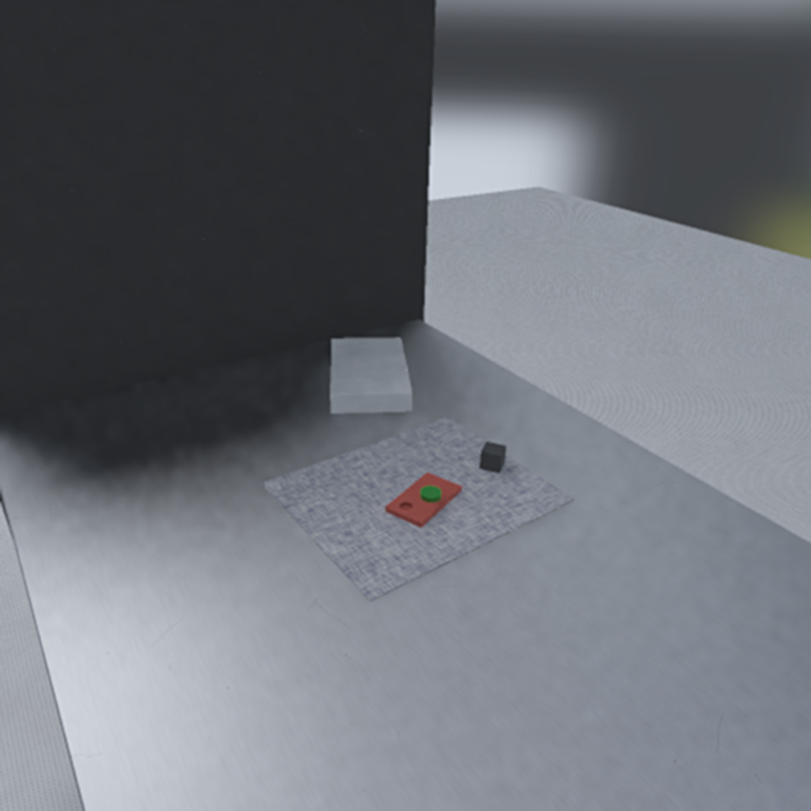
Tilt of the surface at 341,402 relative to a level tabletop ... 89 deg
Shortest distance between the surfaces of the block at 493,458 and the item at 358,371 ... 6.6 in
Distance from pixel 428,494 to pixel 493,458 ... 4.6 in
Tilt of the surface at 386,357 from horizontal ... 0 deg
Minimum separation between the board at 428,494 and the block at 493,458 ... 2.3 in
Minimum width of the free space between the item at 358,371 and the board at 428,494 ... 7.2 in
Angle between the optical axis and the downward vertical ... 61 deg
